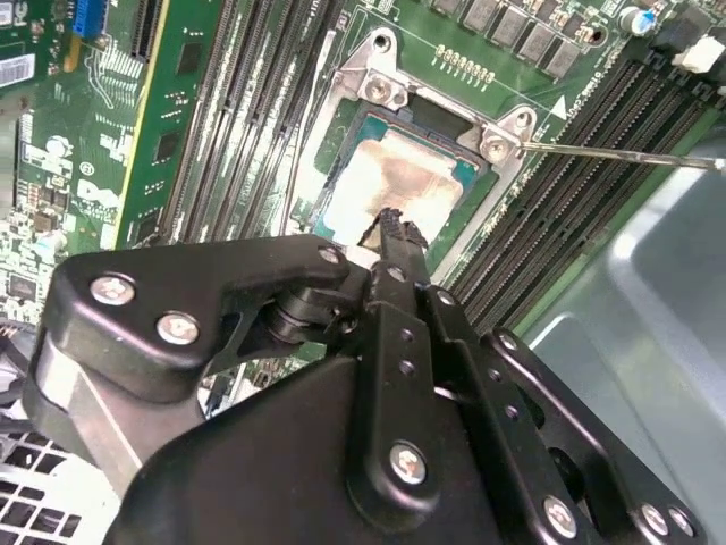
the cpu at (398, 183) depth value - 6.5 in.
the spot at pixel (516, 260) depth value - 7.4 in.
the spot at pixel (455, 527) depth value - 2.5 in.
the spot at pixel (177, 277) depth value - 3.1 in.
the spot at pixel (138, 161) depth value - 5.4 in.
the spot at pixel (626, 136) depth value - 6.3 in.
